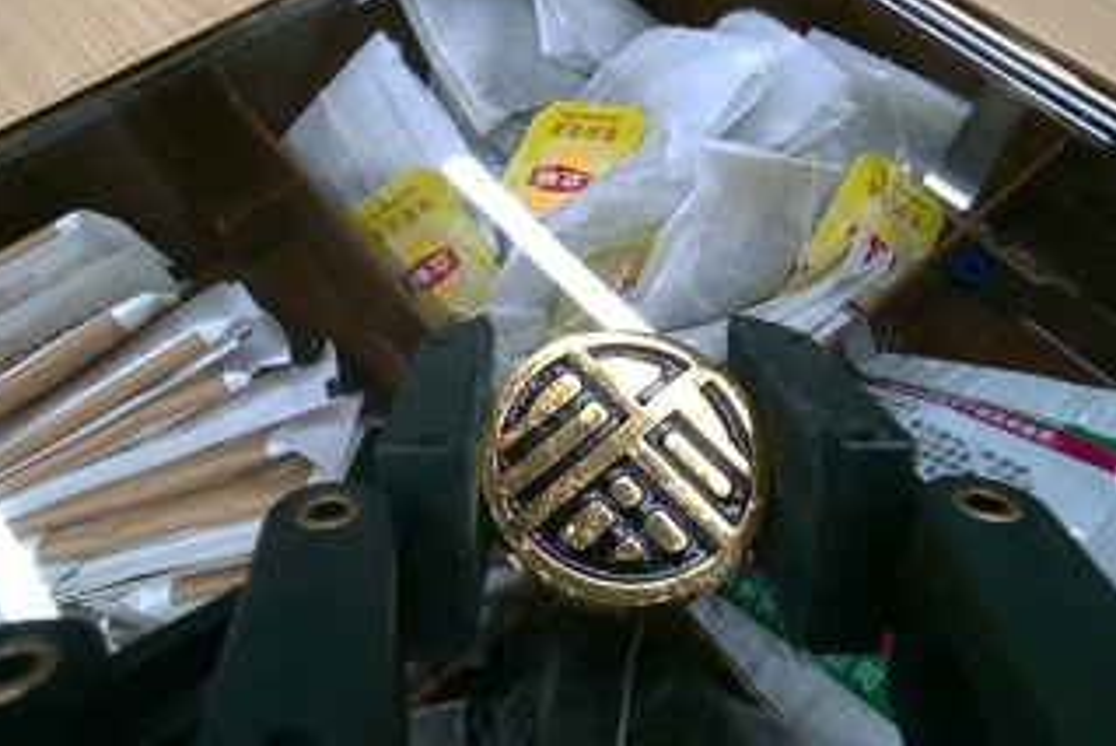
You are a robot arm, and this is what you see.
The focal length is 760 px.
width of the round gold-and-black disc at (x=620, y=457)? Round it. 3 centimeters
What's farther from the viewpoint: the round gold-and-black disc at (x=620, y=457) or the white sachet at (x=589, y=19)? the white sachet
